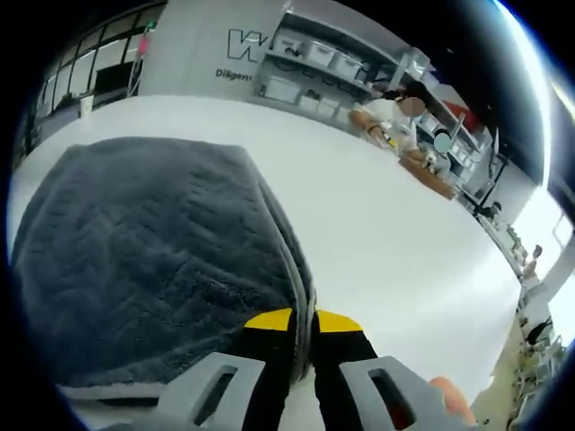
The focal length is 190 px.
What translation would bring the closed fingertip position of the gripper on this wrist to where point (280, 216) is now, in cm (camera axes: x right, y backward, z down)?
(-2.7, -4.7, -6.2)

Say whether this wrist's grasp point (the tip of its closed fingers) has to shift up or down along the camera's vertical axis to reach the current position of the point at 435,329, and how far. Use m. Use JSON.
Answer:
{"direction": "down", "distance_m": 0.058}

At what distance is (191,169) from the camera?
0.18m

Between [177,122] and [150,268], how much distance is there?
408 mm

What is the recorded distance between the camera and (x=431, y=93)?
1724 mm

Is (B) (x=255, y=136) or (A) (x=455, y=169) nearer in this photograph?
(B) (x=255, y=136)

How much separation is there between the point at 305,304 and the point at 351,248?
0.353 feet

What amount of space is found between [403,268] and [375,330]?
0.10m

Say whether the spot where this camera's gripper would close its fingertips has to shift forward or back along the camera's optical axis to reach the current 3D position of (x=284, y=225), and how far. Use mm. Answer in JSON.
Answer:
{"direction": "forward", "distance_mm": 38}

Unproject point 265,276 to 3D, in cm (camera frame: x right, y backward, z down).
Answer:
(-2.1, -11.9, 3.4)

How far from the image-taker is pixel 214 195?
0.534 feet

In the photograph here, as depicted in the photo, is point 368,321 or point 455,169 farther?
point 455,169

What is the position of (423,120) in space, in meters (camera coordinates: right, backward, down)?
(1.881, -2.074, -1.550)

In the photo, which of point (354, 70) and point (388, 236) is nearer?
point (388, 236)

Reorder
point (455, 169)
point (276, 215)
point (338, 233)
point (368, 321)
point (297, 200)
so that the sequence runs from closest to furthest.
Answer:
point (368, 321), point (276, 215), point (338, 233), point (297, 200), point (455, 169)

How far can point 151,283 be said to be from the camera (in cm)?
8.6

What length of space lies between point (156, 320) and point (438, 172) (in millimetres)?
2527

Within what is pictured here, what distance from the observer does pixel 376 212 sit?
291 millimetres

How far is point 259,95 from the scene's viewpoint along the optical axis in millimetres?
1824

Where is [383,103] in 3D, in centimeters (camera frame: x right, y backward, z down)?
(62.4, -108.5, -88.2)

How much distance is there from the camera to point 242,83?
75.37 inches

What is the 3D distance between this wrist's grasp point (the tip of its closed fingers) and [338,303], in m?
0.03

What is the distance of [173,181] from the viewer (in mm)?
157

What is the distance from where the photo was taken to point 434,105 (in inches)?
78.96

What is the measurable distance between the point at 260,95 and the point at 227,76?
64.0 cm

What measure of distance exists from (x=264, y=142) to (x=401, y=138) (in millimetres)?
1244

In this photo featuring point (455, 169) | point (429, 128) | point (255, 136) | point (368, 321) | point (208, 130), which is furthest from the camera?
point (455, 169)
